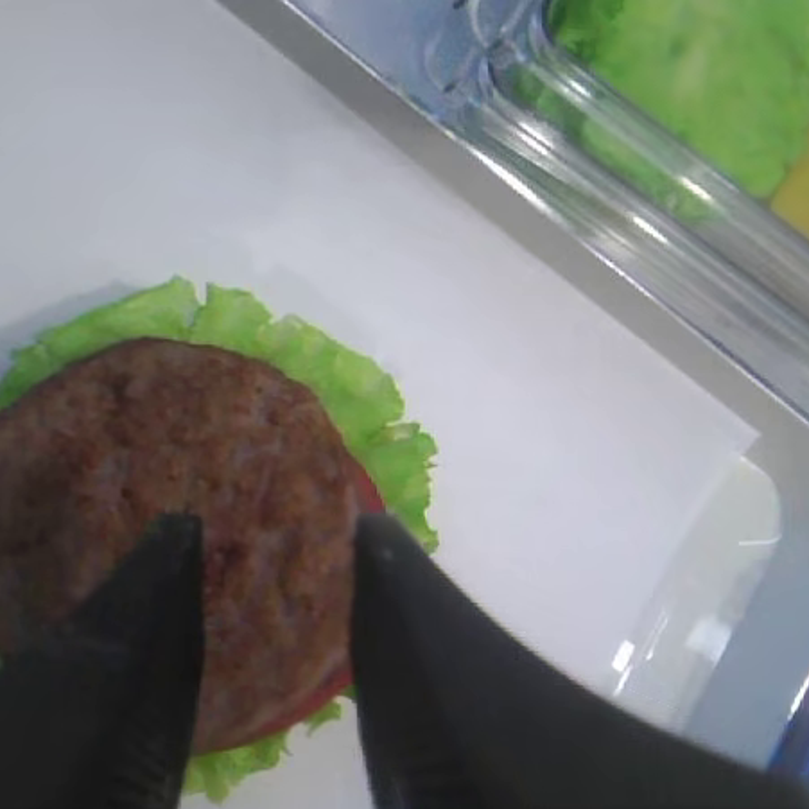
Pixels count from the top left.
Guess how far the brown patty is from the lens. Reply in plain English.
Around 0.194 metres.
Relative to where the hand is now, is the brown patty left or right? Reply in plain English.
For the brown patty, it's left.
